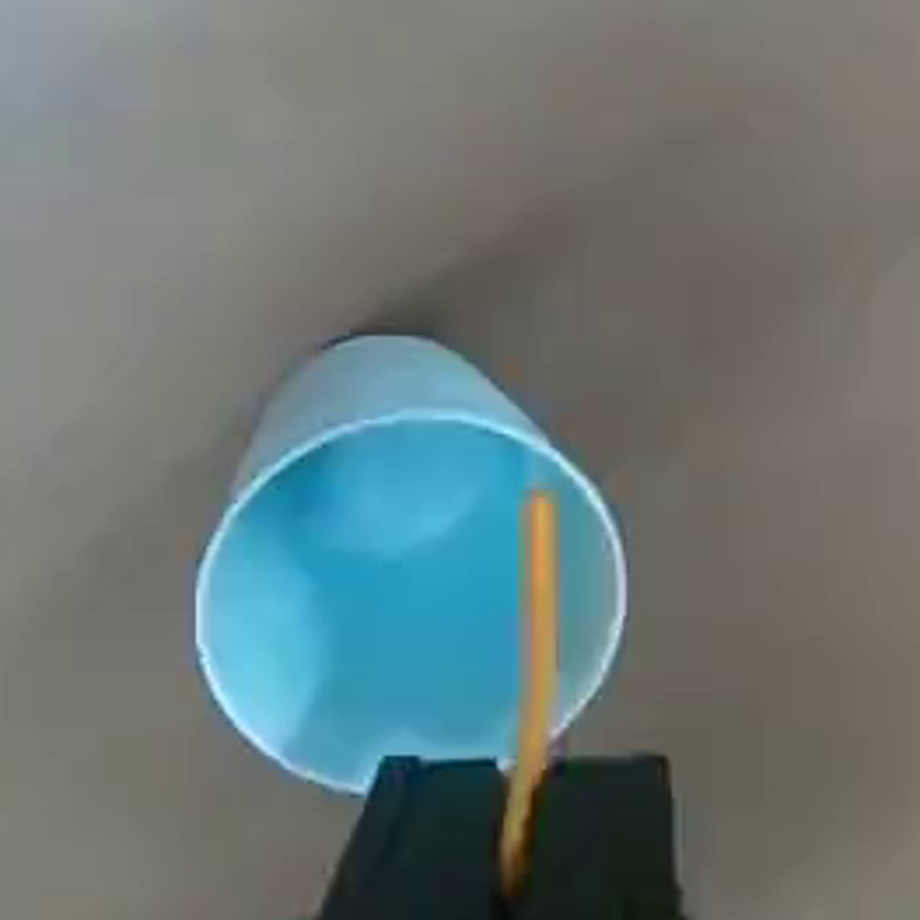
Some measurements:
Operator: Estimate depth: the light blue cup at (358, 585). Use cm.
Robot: about 30.6 cm
